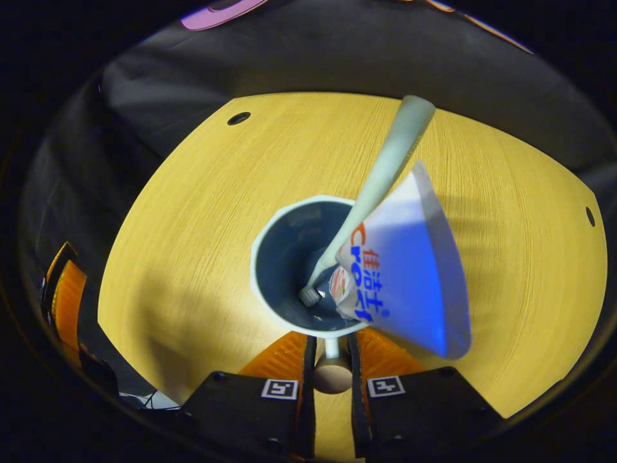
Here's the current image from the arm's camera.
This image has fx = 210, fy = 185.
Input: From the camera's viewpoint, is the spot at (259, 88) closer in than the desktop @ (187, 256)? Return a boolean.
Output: false
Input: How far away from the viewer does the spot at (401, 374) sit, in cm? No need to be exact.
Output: approx. 6cm
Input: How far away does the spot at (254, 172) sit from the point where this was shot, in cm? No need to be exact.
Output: approx. 34cm
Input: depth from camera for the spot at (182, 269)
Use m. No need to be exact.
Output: approx. 0.29m
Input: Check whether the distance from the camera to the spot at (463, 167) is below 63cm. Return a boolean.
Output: true
